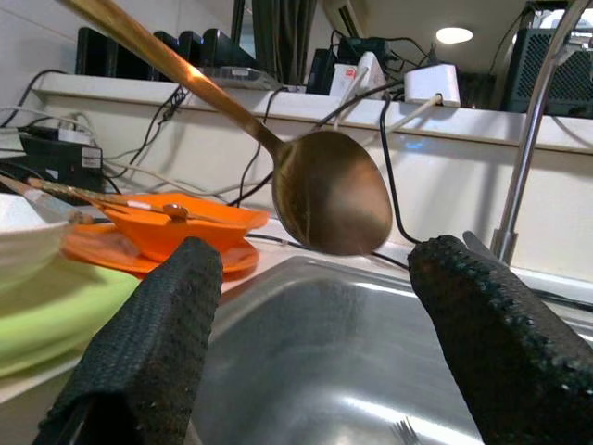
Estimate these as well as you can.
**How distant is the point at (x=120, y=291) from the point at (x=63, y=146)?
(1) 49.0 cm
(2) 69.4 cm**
(1)

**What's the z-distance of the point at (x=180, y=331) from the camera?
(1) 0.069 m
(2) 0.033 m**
(1)

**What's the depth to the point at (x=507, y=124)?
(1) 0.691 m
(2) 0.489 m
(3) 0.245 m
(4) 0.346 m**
(2)

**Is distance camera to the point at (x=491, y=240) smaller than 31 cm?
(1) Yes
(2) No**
(2)

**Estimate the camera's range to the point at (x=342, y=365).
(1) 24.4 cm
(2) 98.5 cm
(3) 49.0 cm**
(3)

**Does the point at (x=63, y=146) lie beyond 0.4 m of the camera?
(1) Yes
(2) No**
(1)

